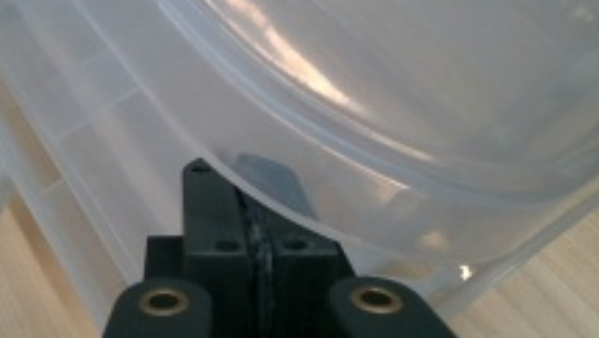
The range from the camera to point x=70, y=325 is 261 mm.
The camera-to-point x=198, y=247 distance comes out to 80 mm.
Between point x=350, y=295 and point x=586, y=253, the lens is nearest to point x=350, y=295.
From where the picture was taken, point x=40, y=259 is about 274 mm away.
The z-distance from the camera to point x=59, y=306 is 264 mm.
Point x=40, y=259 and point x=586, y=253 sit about 245 mm from each other.
